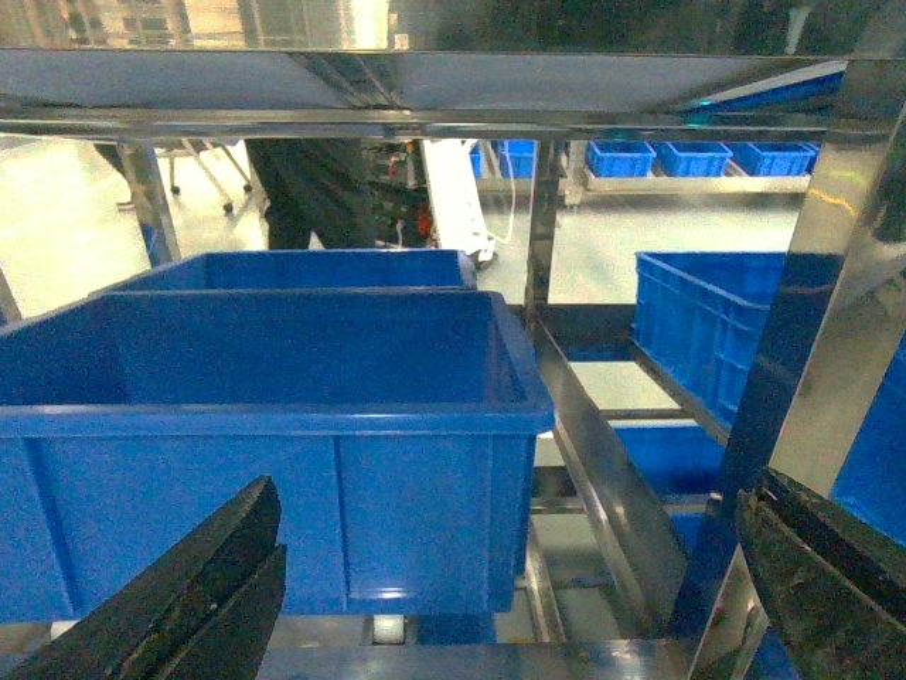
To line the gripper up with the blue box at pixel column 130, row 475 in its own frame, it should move 22.1 centimeters to the left and 18.1 centimeters down.
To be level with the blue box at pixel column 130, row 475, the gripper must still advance 20.0 centimeters.
